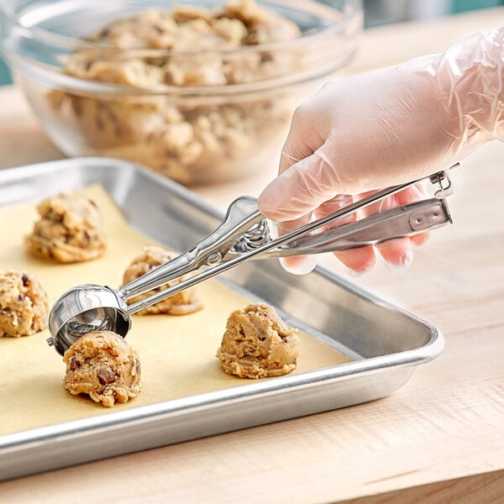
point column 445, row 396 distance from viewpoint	75.9 cm
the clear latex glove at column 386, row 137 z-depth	73.3 cm
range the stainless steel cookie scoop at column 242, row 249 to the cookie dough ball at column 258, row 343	5.0 cm
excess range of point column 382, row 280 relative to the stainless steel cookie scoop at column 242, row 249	12.6 cm
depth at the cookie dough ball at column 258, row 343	76.2 cm
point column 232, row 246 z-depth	76.8 cm
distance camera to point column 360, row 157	73.7 cm
